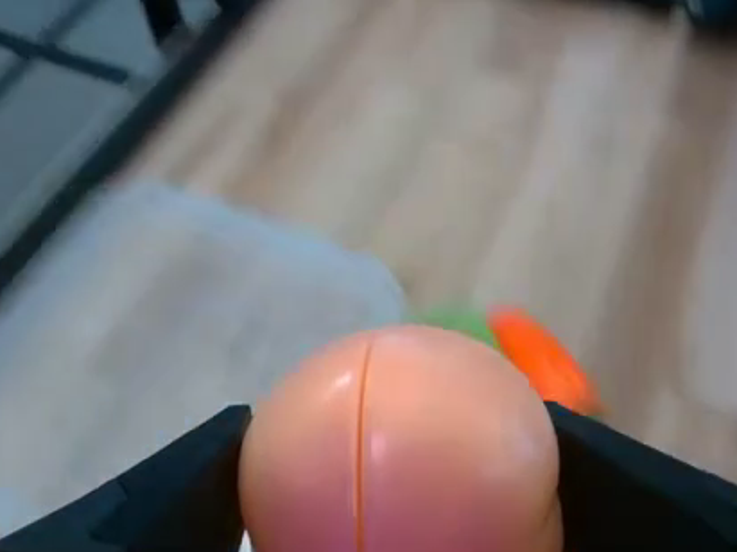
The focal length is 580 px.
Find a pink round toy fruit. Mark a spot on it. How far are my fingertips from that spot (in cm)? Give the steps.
Where the fingertips would meet: pixel (387, 430), depth ≈ 11.0 cm
Pink round toy fruit: pixel (402, 456), depth ≈ 7.3 cm
Forward = object depth − fingertip depth = 7.3 − 11.0 = -3.7 cm
Right of the fingertips ≈ -0.1 cm
Down from the fingertips ≈ -0.3 cm
Straight-line distance = √(forward² + right² + down²) = √((-3.7)² + (-0.1)² + (-0.3)²) = 3.7 cm
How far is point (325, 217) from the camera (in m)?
0.372
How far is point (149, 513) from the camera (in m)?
0.066
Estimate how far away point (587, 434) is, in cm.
8.8
